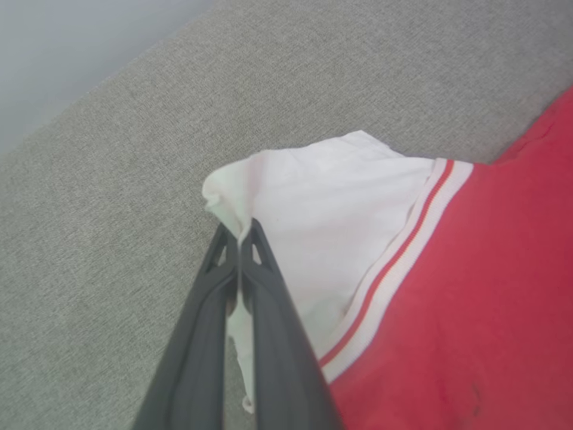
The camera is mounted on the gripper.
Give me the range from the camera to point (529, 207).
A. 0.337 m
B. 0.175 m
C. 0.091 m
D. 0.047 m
B.
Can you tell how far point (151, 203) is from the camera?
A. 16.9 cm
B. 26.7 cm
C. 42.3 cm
A.
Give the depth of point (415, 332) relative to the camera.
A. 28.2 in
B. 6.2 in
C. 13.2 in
B.
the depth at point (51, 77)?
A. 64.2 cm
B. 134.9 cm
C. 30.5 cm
C.
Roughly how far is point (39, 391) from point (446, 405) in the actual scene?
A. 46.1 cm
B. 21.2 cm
B.
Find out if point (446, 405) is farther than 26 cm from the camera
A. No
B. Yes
A.
